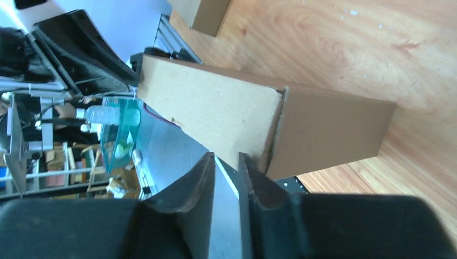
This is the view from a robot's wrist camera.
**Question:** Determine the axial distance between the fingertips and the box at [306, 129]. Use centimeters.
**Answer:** The box at [306, 129] is 1.5 centimeters ahead.

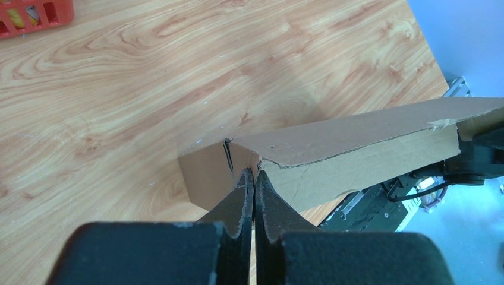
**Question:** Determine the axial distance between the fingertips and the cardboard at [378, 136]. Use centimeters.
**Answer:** The cardboard at [378, 136] is 2.7 centimeters ahead.

